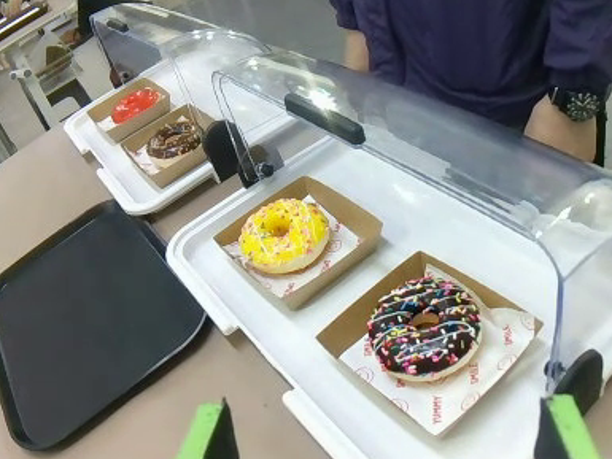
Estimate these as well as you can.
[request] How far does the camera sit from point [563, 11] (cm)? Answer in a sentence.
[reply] The camera is 51.3 centimetres from point [563, 11].
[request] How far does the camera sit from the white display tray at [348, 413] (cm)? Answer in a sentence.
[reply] The camera is 45.3 centimetres from the white display tray at [348, 413].
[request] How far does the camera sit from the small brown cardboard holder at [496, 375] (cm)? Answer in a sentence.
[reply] The camera is 40.7 centimetres from the small brown cardboard holder at [496, 375].
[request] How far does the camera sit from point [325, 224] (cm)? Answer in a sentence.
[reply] The camera is 57.4 centimetres from point [325, 224].
